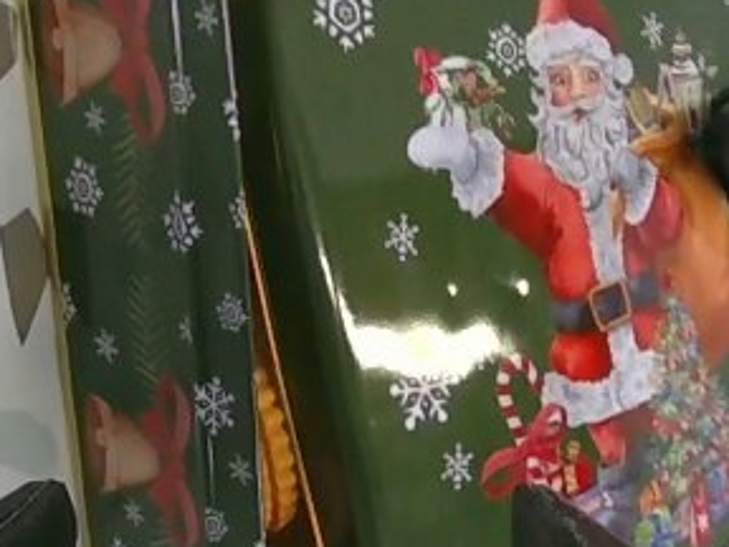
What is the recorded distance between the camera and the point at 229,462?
0.18 metres

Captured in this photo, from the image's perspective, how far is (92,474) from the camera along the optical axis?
0.21 m

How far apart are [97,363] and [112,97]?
0.05m

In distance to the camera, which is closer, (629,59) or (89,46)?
(89,46)

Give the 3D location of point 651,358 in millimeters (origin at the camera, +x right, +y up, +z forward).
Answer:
(70, -21, 243)

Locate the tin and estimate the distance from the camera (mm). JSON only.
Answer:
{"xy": [122, 229], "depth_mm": 189}

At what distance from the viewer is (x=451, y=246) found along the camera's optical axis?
0.649ft

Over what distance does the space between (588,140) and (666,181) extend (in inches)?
1.28

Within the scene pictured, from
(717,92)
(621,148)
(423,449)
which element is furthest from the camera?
(717,92)

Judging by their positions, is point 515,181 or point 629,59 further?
point 629,59

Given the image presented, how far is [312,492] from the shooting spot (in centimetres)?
18.8

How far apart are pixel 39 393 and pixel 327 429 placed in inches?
2.64

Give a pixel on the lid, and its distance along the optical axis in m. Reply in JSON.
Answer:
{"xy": [530, 307], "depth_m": 0.213}

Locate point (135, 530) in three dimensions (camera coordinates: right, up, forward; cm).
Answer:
(-4.8, -5.4, 20.2)

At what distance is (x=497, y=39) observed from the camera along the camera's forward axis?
0.21 m

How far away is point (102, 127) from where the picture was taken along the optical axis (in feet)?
0.62

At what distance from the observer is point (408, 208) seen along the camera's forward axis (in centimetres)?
19.1

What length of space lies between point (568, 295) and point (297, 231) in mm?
75

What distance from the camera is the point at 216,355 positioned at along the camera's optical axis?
0.18 meters
